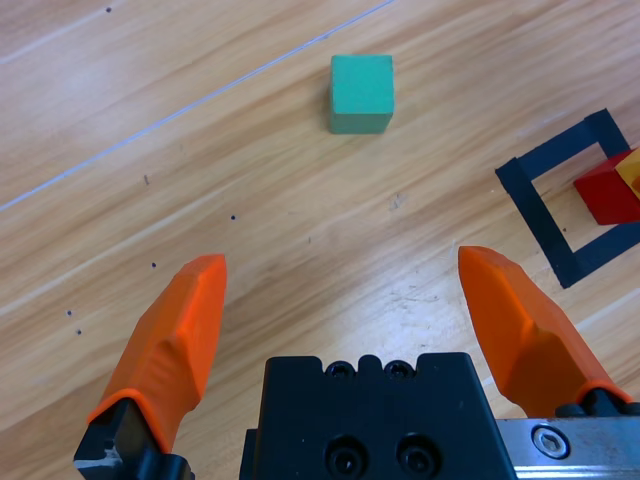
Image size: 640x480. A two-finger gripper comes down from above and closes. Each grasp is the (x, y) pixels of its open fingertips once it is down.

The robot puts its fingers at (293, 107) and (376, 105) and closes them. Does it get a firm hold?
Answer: No

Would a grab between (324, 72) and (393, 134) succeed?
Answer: Yes

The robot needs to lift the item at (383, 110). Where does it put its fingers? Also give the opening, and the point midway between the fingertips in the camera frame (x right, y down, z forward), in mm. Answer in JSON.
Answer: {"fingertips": [[313, 102], [401, 103]], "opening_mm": 64, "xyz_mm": [28, -102, 286]}

